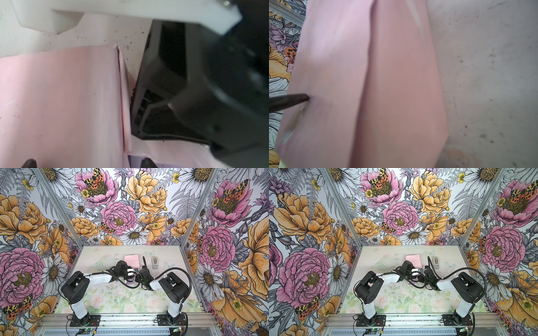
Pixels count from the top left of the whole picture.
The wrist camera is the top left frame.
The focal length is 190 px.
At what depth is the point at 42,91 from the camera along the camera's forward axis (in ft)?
0.334

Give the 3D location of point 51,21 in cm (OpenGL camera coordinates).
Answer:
(-3.7, 2.6, -7.6)

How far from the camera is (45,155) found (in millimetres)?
95

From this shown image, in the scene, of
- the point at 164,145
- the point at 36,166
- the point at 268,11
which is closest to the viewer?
the point at 268,11

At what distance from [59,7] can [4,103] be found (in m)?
0.076

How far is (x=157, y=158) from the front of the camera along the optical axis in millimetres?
155

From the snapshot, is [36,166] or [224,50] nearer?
[224,50]

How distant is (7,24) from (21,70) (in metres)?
0.170

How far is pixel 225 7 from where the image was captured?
0.206 ft

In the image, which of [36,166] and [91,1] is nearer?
[91,1]

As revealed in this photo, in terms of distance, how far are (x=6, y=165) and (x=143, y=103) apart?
85mm

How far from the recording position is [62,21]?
78 mm

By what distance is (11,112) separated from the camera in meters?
0.104

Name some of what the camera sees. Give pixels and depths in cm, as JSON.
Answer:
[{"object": "pink paper", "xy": [8, 120], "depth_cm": 10.3}]

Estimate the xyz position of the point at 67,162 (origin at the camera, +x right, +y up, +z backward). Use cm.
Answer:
(-3.4, -3.6, -9.2)

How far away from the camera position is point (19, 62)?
0.110 m

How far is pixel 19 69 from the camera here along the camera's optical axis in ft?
0.355

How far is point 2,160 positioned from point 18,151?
12mm
